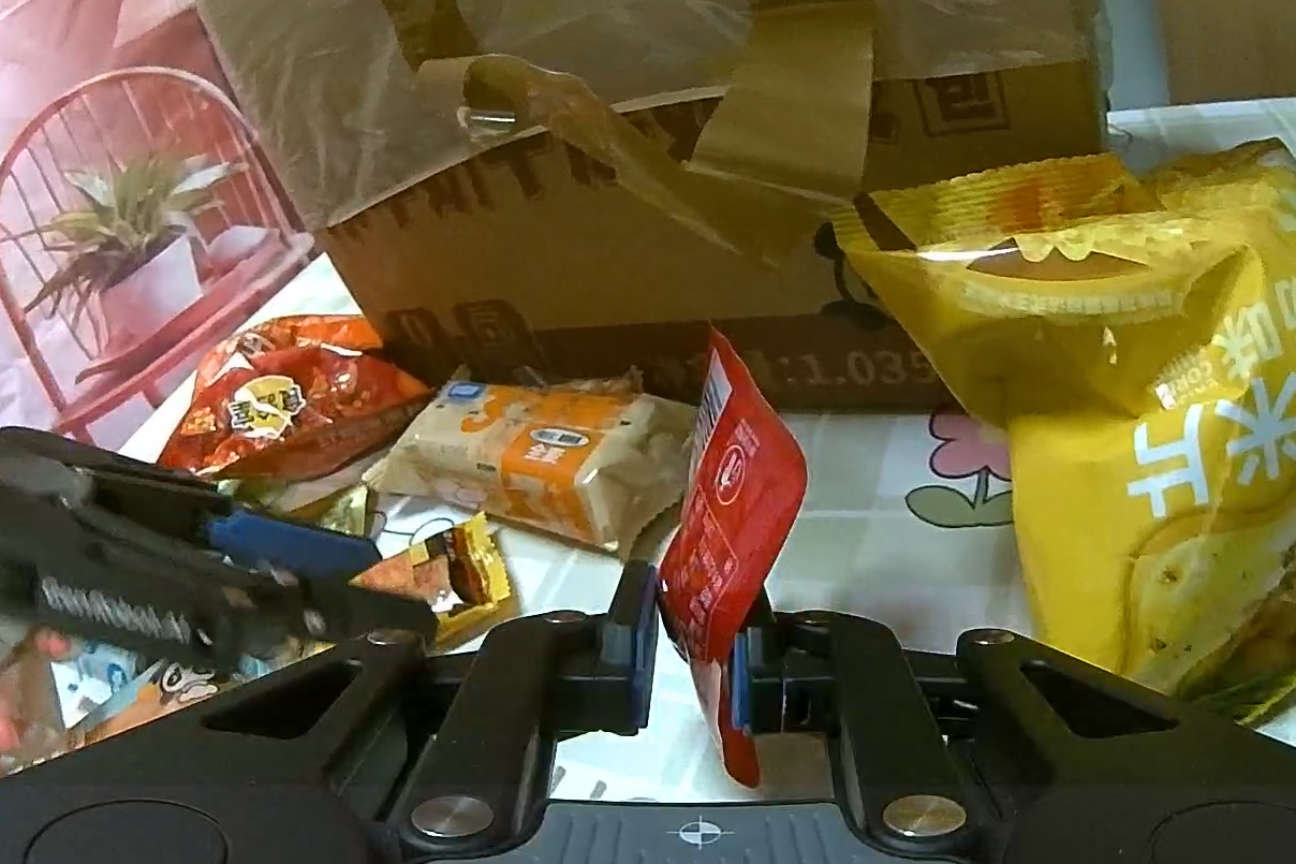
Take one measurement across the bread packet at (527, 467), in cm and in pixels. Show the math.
True span ≈ 4.5 cm
Edges: (513, 522), (549, 388)
Apparent span = √((549 - 513)² + (522 - 388)²) = 139 px
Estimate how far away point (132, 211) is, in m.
0.812
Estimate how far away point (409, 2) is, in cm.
20.2
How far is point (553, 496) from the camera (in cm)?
23.0
